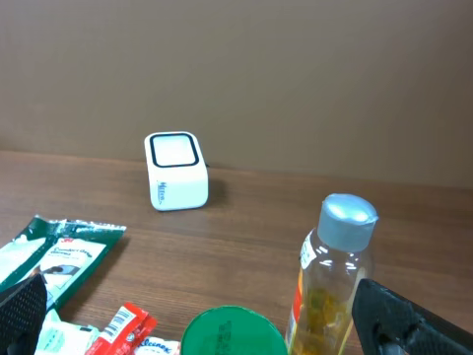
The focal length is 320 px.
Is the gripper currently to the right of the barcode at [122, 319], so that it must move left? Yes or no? Yes.
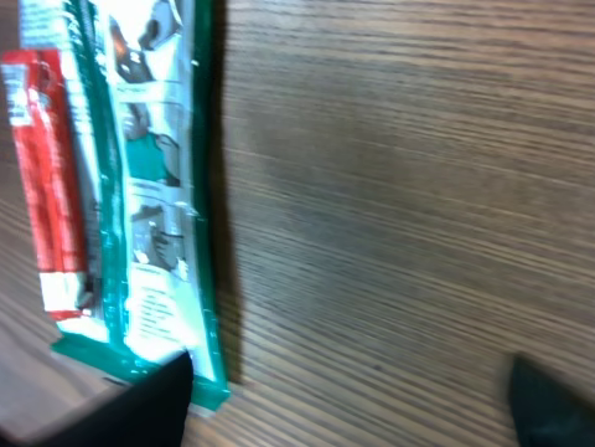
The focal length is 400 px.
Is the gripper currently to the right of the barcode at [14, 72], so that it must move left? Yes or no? Yes.
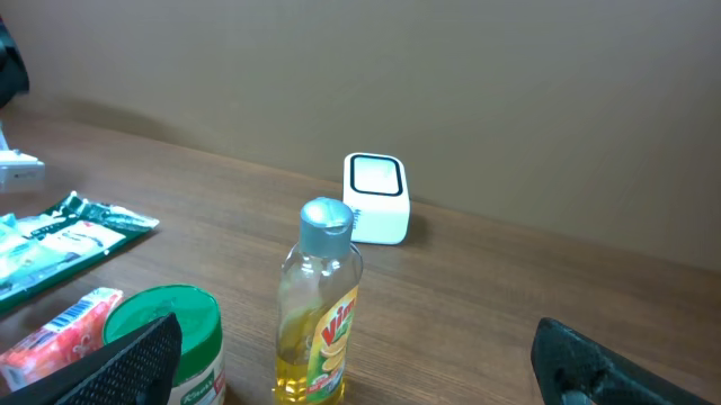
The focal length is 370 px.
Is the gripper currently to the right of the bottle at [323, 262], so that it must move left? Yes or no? Yes.
